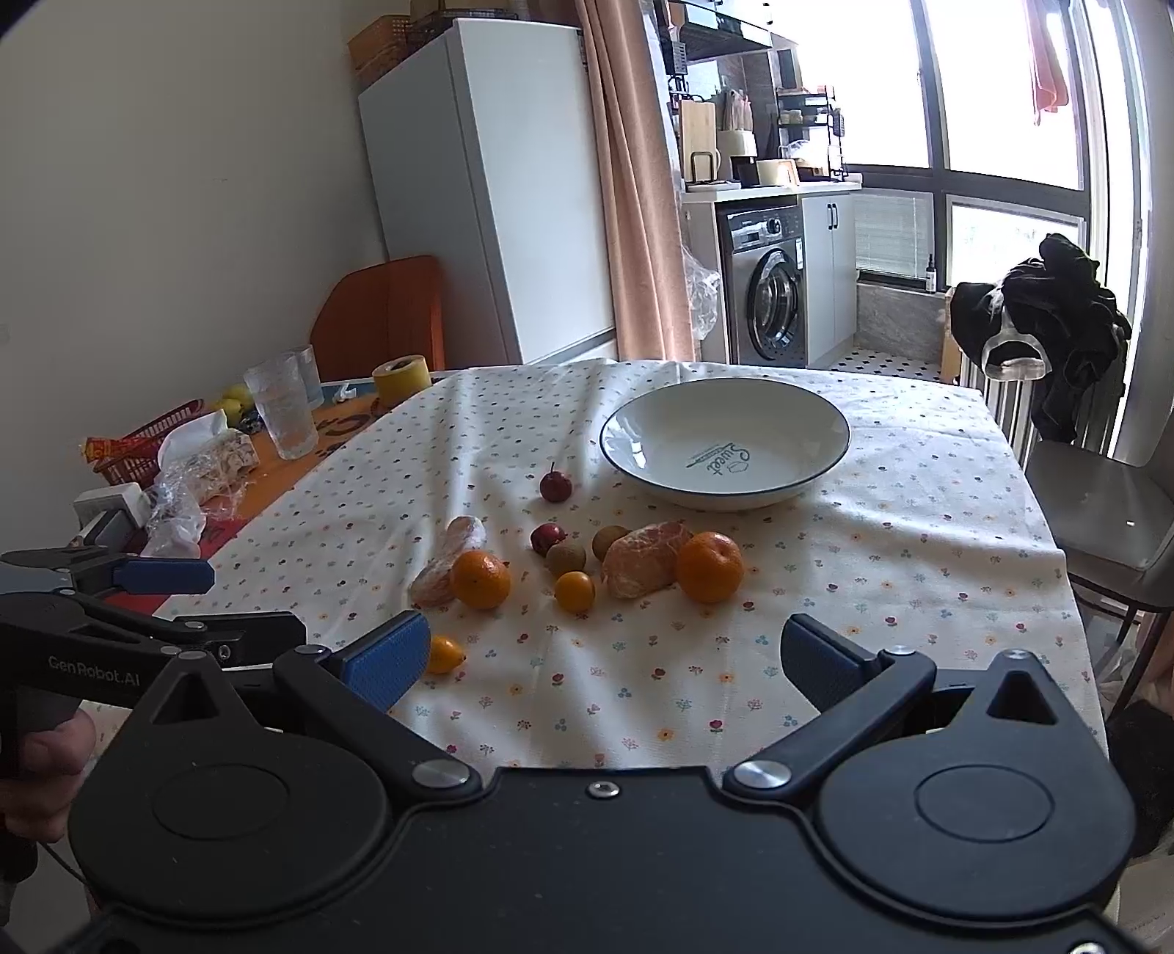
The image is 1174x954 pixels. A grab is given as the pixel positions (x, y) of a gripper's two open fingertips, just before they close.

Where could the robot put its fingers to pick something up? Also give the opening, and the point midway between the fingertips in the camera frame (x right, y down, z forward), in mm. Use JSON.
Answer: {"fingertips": [[659, 584], [759, 580]], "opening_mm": 62, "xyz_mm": [65, 60, 326]}

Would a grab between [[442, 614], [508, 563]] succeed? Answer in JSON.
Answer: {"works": true}

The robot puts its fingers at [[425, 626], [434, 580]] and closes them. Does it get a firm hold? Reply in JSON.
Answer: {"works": false, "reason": "misses"}

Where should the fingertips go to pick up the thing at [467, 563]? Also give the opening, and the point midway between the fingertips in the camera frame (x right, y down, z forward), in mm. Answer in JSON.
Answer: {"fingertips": [[426, 608], [545, 580]], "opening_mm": 82, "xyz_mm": [-77, 72, 346]}

